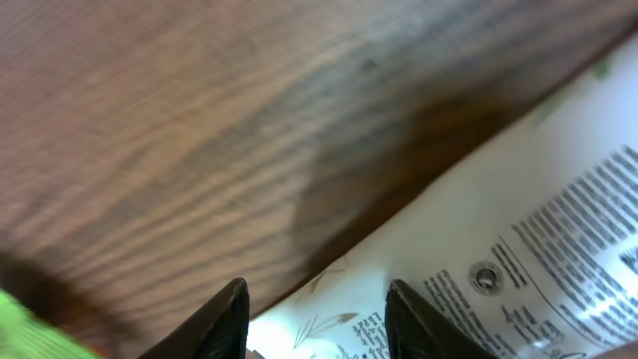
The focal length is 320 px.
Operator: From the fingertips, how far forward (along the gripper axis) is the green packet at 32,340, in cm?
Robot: 3.1 cm.
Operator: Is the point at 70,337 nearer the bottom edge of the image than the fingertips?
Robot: Yes.
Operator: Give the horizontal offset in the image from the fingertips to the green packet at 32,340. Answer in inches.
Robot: 5.1 in left.
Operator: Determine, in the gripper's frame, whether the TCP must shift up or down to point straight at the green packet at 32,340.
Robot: Down.
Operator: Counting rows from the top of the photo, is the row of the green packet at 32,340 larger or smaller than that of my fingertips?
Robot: Larger.
